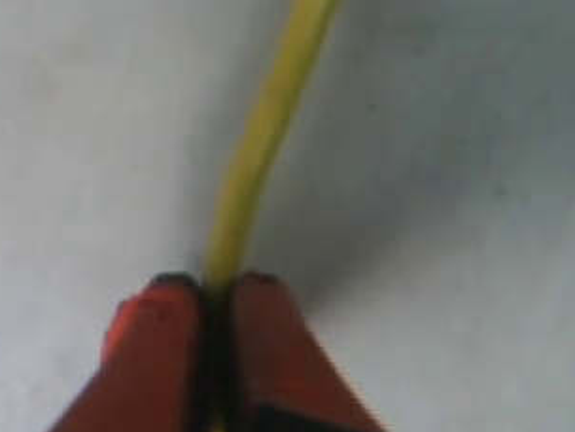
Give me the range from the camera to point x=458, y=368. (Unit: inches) roughly 5.5 inches
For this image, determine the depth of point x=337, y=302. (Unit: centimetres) roughly 13.7 centimetres
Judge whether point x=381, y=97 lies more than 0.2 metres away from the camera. no
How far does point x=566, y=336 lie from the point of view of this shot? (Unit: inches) roughly 5.5 inches
